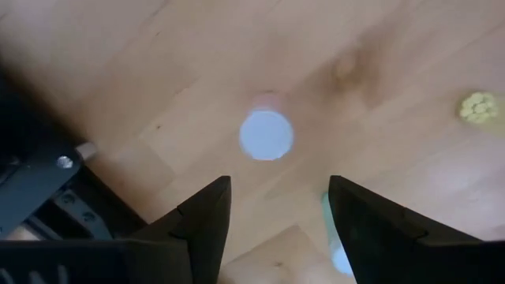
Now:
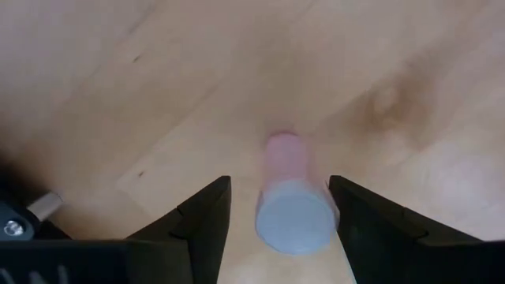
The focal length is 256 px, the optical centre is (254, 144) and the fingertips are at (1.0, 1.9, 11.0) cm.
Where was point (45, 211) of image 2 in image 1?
[85, 154]
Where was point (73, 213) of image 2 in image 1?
[106, 159]
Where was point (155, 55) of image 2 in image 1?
[171, 32]
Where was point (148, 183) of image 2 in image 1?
[165, 135]
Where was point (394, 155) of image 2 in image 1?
[354, 112]
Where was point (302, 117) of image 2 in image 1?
[281, 80]
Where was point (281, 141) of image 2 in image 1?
[266, 99]
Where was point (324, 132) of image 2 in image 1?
[297, 92]
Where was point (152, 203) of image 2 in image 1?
[169, 152]
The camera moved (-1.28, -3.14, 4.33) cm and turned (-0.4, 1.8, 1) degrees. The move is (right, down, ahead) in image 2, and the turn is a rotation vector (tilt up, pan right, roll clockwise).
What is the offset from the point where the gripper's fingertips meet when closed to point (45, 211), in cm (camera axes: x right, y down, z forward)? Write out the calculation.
Same point in image 1: (85, 154)
Lens distortion: small
Corrected for the turn = (85, 154) rotated by (0.4, -1.8, -1) degrees = (73, 155)
Parallax in y = 155 - 211 = -56 px
Pixels from centre = 155 - 144 = 11 px
Depth = (focal length × move down - pixels from centre × move ahead) / parallax = (256 × (-3.14) - 11 × 4.33) / (-56) = (-803.84 - 47.63) / (-56) = -851.47 / (-56) = 15.2 cm
Right of the camera ≈ -12.6 cm
Down from the camera ≈ 4.0 cm
Offset = (right, down, depth) - fingertips = (-12.6, 4.0, 15.2) - (1.0, 1.9, 11.0) = (-13.6, 2.1, 4.2) cm
Between the fingers? no
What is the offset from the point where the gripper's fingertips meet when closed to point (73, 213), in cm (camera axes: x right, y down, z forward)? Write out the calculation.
Same point in image 1: (106, 159)
Lens distortion: small
Corrected for the turn = (106, 159) rotated by (0.4, -1.8, -1) degrees = (95, 160)
Parallax in y = 160 - 213 = -53 px
Pixels from centre = 160 - 144 = 16 px
Depth = (focal length × move down - pixels from centre × move ahead) / parallax = (256 × (-3.14) - 16 × 4.33) / (-53) = (-803.84 - 69.28) / (-53) = -873.12 / (-53) = 16.5 cm
Right of the camera = (x - centre x) × depth / focal length = (73 - 254) × 16.5 / 256 = -11.7 cm
Down from the camera = (y - centre y) × depth / focal length = (213 - 144) × 16.5 / 256 = 4.4 cm
Offset = (right, down, depth) - fingertips = (-11.7, 4.4, 16.5) - (1.0, 1.9, 11.0) = (-12.7, 2.5, 5.5) cm
Between the fingers? no
